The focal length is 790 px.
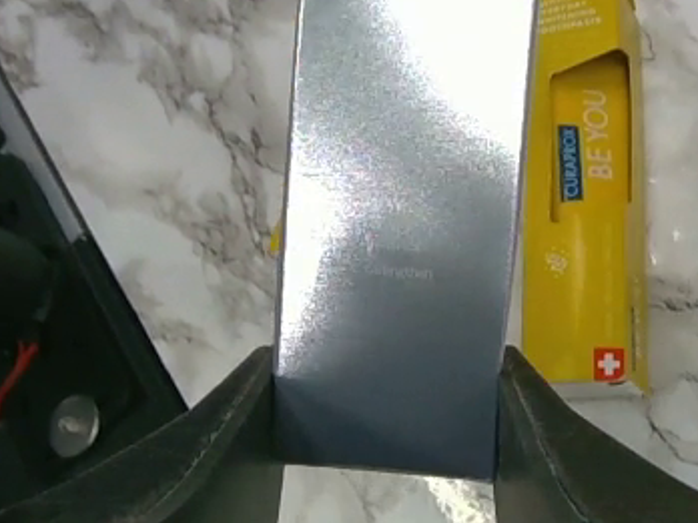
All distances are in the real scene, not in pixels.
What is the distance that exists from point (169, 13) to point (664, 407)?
354 mm

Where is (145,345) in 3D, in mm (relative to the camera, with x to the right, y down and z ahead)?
(-98, 41, 392)

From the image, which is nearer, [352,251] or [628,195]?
[352,251]

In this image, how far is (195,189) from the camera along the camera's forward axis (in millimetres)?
410

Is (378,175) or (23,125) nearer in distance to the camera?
(378,175)

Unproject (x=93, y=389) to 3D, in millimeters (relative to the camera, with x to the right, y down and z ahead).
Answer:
(-122, 62, 390)

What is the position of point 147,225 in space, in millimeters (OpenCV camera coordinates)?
(-103, -19, 418)

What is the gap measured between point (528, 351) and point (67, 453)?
23.8 centimetres

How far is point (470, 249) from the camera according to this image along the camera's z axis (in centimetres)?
11.9

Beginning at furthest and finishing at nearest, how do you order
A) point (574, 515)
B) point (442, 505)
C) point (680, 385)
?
point (442, 505), point (680, 385), point (574, 515)

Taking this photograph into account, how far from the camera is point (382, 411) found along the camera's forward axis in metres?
0.122

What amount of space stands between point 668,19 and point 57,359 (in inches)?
12.94

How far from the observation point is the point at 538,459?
3.49 inches

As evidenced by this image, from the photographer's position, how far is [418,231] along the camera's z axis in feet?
0.394

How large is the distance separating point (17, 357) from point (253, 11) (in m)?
0.219

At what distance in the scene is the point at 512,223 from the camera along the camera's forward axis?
119mm

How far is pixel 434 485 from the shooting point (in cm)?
29.6

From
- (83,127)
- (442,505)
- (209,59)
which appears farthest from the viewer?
(83,127)

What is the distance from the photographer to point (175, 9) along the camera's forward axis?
0.467 metres

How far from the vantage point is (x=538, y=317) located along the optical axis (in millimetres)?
259

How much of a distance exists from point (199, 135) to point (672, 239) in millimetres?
248

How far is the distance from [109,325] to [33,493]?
0.285 feet

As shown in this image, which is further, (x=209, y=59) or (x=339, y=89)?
(x=209, y=59)
